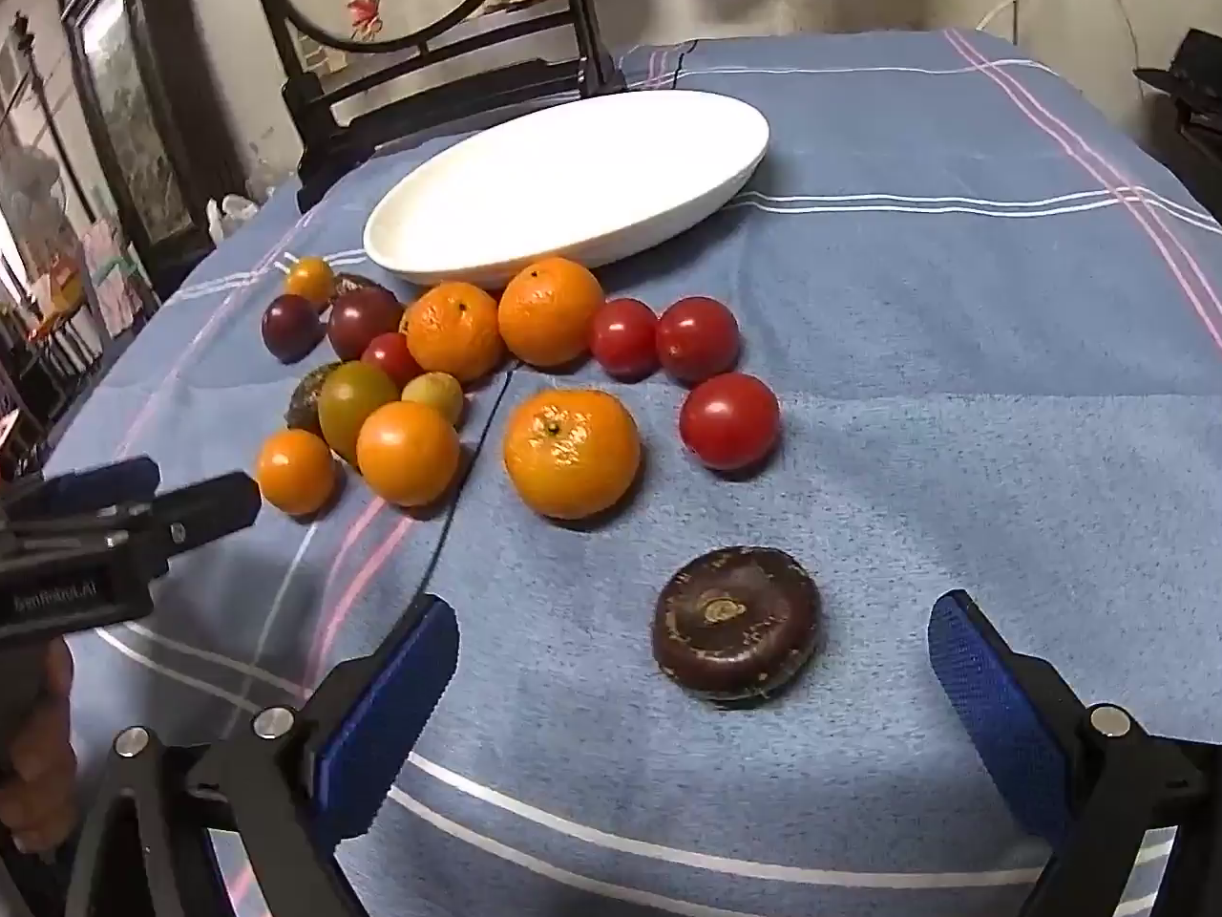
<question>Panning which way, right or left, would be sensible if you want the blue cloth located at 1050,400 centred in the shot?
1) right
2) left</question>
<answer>1</answer>
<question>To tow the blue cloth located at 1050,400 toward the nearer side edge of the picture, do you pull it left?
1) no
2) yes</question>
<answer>1</answer>
